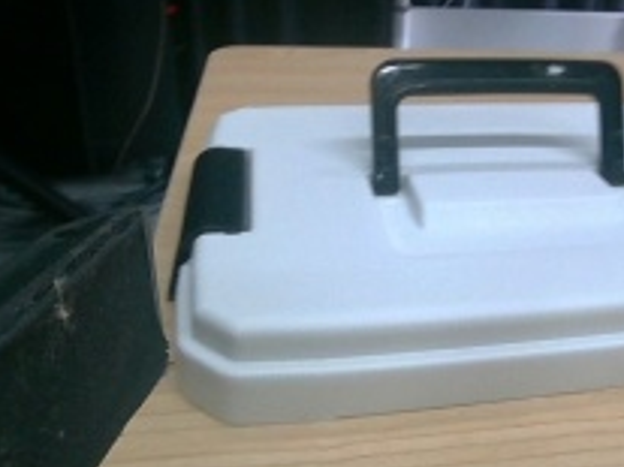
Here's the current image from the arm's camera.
point <230, 73> depth (from camera) (mm) = 468
camera depth of point <299, 420> (mm) = 185
point <152, 4> observed depth (mm) = 1354
point <299, 420> distance from point <152, 4> (mm) = 1313
point <501, 417> depth estimate (mm) = 183
point <438, 272> observed depth (mm) = 196
camera-to-point <318, 79> distance (mm) = 457
